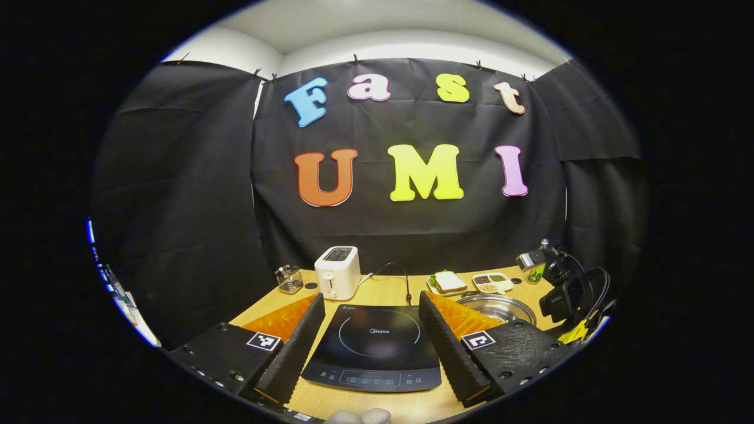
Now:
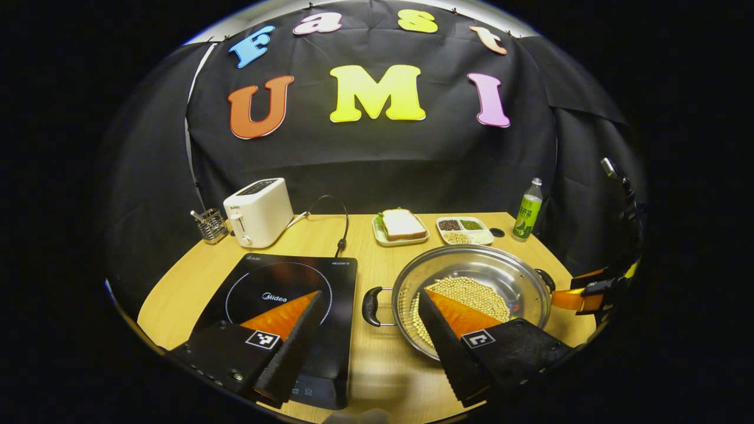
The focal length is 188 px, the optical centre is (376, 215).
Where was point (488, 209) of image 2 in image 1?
[510, 263]
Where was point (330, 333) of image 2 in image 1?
[423, 349]
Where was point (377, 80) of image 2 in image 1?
[426, 161]
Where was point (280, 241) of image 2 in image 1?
[356, 294]
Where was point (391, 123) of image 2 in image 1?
[437, 201]
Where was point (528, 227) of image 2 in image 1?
[539, 274]
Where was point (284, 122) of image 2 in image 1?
[351, 196]
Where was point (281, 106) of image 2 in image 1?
[348, 181]
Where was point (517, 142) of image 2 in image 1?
[533, 204]
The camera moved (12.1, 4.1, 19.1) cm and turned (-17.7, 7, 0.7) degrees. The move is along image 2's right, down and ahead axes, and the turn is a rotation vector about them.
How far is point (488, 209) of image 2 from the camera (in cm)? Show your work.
Match in image 1: (510, 263)
Lens distortion: too large to triangulate
Depth ≈ 68.5 cm
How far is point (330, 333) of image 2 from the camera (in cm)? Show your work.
Match in image 1: (423, 349)
Lens distortion: too large to triangulate
Depth ≈ 19.1 cm
